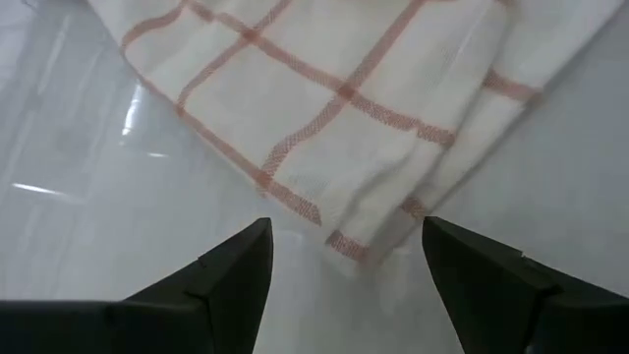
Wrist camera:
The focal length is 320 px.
> Please report the distance between the lens and the spot at pixel 325,103.
Options: 149 mm | 85 mm
149 mm
> Depth check: which is nearer the camera, the spot at pixel 390,71 or the spot at pixel 228,24?
Options: the spot at pixel 228,24 | the spot at pixel 390,71
the spot at pixel 390,71
> Is the spot at pixel 379,24 less than 240 mm from the camera?
Options: No | Yes
Yes
> Estimate the camera's range to the spot at pixel 329,135.
Options: 102 mm | 144 mm | 73 mm | 203 mm
144 mm
> Can you tell how far the spot at pixel 544,64 is from the camera?
Options: 124 mm | 253 mm
124 mm
> What's the depth of the spot at pixel 556,29 in this frame?
Options: 246 mm | 126 mm
126 mm
